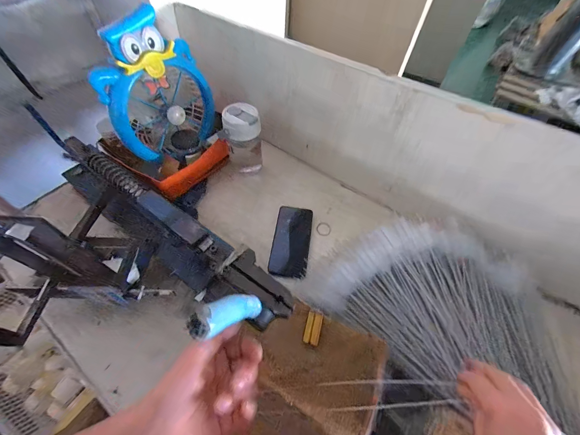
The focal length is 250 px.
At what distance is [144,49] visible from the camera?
1.481 ft

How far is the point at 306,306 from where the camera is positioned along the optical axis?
40.9 centimetres

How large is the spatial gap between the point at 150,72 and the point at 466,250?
66.0 centimetres

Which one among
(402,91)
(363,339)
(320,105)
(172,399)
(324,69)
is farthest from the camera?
(320,105)

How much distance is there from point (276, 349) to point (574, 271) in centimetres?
49.5

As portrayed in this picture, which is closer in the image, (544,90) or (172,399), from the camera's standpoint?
(172,399)

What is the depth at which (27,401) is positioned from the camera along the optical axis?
597mm

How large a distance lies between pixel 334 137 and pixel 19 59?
74.6 centimetres

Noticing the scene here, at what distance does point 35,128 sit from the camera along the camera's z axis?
874mm

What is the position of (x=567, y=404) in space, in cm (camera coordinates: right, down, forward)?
(42.5, 28.6, 38.7)

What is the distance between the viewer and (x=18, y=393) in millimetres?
595

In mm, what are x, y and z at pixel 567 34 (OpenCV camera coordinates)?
(1974, -1300, 1793)

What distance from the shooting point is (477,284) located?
448 mm

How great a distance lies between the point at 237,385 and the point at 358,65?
1.660 feet

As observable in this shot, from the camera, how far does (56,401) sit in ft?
2.020

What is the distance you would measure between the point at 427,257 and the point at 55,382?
35.58 inches

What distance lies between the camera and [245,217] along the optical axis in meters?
0.560

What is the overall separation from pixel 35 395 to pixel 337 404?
73.9 cm

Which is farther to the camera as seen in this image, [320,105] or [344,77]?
[320,105]

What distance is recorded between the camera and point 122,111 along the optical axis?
0.472 meters

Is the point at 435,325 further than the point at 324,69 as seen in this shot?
No

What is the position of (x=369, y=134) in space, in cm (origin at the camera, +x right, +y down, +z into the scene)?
(16.0, -16.7, 50.9)

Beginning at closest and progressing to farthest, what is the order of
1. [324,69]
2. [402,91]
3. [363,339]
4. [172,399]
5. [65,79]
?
[172,399]
[363,339]
[402,91]
[324,69]
[65,79]
